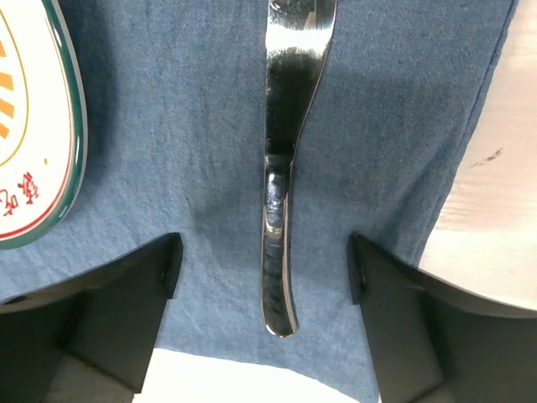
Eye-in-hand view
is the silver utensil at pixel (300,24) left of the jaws No
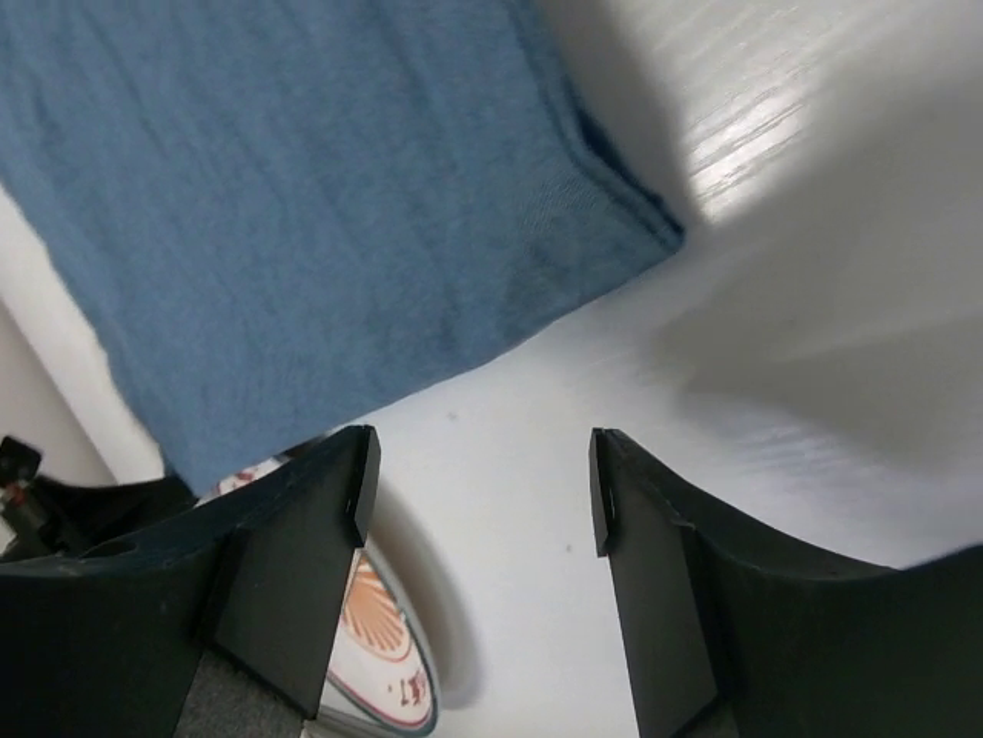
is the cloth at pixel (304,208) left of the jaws Yes
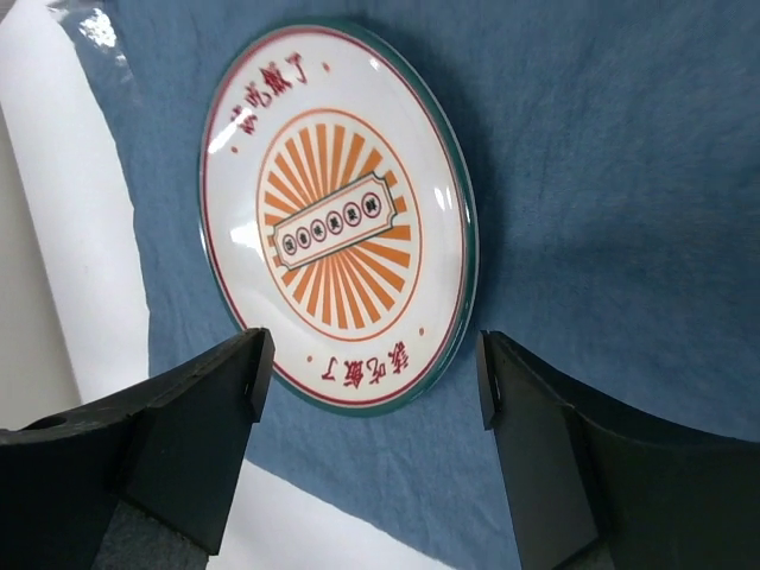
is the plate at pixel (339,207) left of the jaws Yes
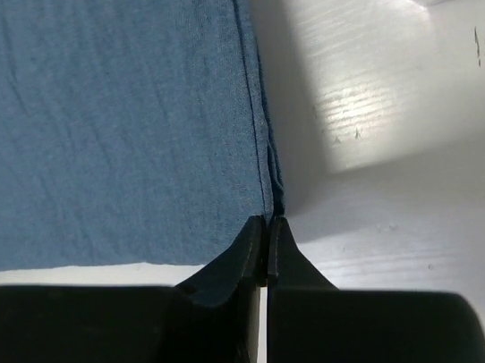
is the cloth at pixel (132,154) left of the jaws Yes
